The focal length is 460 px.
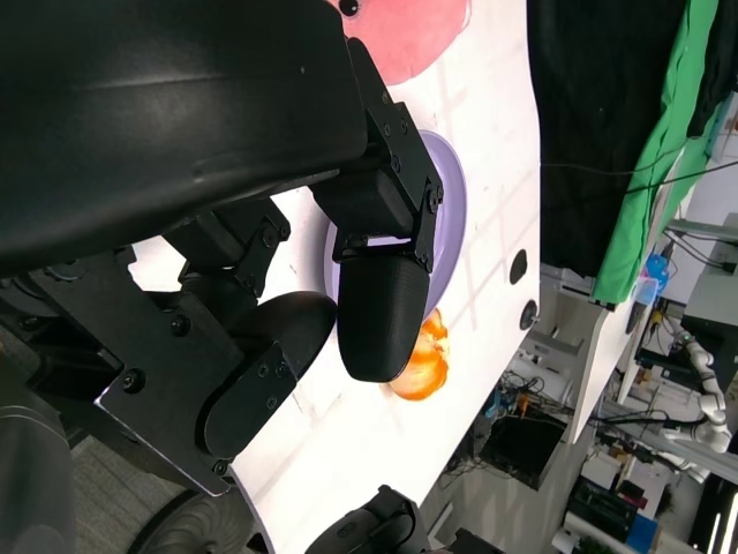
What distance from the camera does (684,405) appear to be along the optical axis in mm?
4548

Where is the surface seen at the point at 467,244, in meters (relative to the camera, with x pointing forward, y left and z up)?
(0.557, -0.112, 0.040)

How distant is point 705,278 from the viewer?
1366 millimetres

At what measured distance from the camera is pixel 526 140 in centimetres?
60.8

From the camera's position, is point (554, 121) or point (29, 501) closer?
point (29, 501)

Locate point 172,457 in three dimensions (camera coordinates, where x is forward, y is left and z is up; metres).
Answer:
(0.085, 0.038, -0.034)

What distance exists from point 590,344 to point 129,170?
1.293m

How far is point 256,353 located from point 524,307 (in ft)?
2.467

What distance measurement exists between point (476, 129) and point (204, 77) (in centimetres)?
47.4

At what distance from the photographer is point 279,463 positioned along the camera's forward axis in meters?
0.392

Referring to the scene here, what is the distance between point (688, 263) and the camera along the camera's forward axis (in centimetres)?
179.8

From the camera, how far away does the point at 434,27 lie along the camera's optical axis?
9.90 inches

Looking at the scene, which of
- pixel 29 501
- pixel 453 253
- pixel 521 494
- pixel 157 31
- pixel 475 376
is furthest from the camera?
pixel 521 494

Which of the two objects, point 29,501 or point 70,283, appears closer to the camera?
point 70,283

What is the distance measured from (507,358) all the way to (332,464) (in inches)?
17.72

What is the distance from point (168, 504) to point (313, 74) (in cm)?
137.2

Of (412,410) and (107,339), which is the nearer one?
(107,339)

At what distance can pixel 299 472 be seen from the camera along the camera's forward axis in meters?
0.417

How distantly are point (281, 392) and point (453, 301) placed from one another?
47.8cm

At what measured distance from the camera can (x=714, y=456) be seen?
215.9cm

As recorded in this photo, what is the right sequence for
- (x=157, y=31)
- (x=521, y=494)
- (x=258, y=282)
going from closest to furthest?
(x=157, y=31), (x=258, y=282), (x=521, y=494)

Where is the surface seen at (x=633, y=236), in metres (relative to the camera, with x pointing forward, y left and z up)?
(0.944, -0.537, 0.085)

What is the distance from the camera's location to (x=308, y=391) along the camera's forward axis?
39.5 cm
